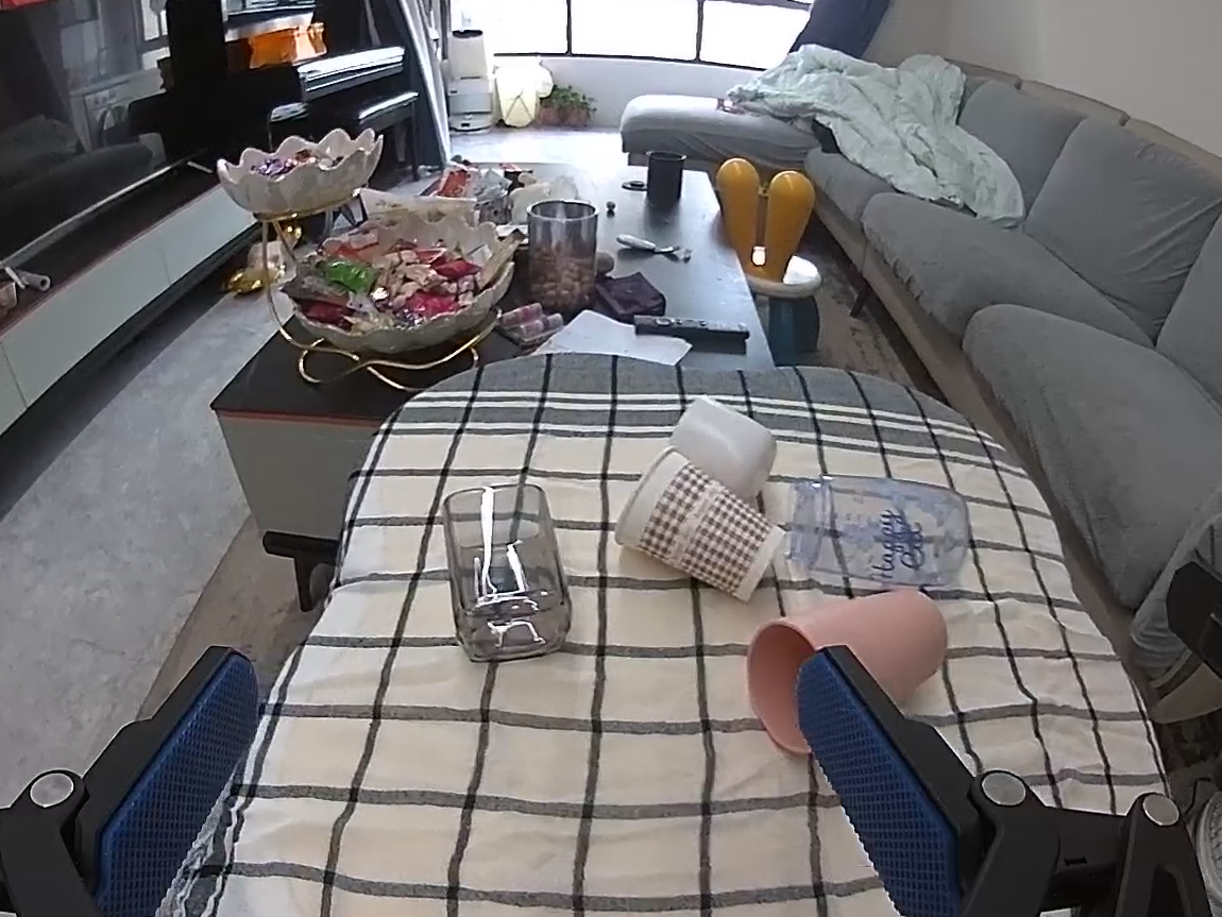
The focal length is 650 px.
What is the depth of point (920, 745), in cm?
7.3
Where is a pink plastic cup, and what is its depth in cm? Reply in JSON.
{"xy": [897, 634], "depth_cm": 29.9}
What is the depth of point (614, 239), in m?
1.14
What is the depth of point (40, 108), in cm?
129.8
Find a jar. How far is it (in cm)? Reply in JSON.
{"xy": [561, 226], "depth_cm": 83.1}
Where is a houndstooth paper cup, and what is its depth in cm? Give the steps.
Pixel: (684, 519)
Opposite edges: (636, 490), (767, 568)
Span in pixels = sqrt((767 - 636)^2 + (568 - 490)^2) = 152 px
Actual span ≈ 9.2 cm
Distance = focal length * actual span / span in pixels = 650 * 9.2 / 152 = 39.3 cm
